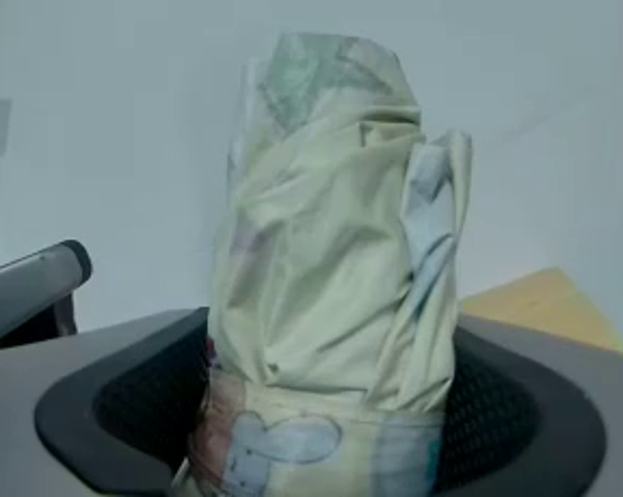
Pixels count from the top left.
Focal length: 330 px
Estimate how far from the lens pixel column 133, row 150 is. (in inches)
25.8

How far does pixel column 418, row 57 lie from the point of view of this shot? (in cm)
43.2

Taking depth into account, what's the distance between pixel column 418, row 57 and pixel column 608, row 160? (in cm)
35.5

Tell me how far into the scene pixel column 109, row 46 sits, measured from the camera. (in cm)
57.6

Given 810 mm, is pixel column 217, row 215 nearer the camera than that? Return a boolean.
true

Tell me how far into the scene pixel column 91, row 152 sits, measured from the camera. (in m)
0.691

